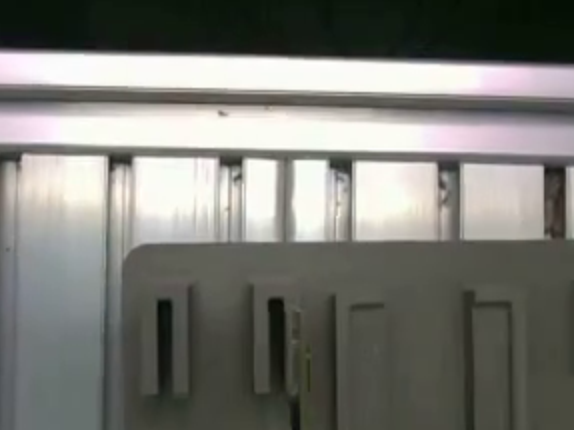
Is the spot at (549, 229) or the spot at (149, 289) the nearer one?
Answer: the spot at (149, 289)
Which is nearest the camera out of the spot at (151, 289) and the spot at (277, 83)?
Answer: the spot at (151, 289)
Can you estimate how far the spot at (149, 289) is from the spot at (335, 293) (cm)? Round it.
Answer: 6 cm
What depth would a depth sensor at the camera report for the spot at (81, 421) (cm)? Round it.
Answer: 27 cm
